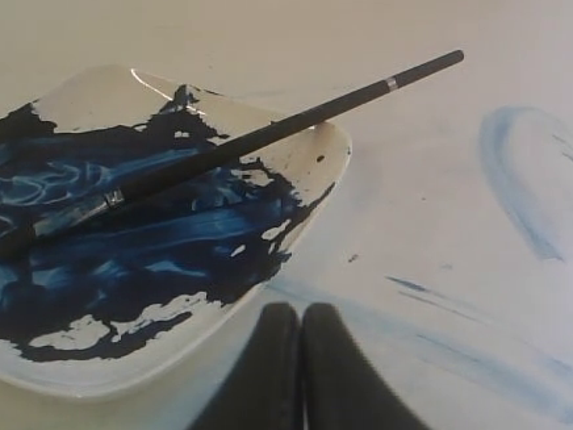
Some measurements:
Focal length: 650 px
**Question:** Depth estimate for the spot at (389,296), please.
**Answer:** 32.8 centimetres.

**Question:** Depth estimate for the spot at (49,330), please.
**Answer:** 31.3 centimetres.

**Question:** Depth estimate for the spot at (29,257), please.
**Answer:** 35.3 centimetres.

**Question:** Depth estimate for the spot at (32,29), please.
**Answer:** 60.3 centimetres.

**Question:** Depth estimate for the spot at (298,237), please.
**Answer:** 34.8 centimetres.

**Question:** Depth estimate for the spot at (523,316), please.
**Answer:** 31.5 centimetres.

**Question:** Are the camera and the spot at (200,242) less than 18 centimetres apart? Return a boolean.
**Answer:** False

